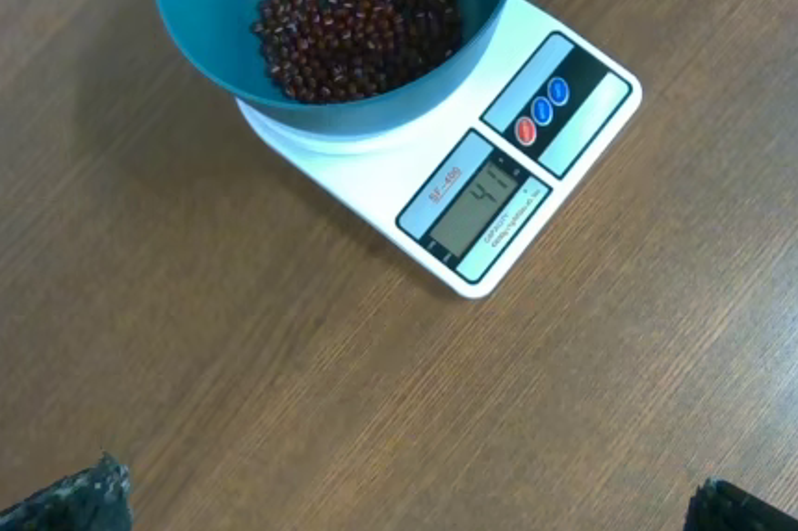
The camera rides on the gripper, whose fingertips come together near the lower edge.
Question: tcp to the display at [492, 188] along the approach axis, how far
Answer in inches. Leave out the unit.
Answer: 9.6

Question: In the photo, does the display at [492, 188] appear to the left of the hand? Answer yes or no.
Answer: No

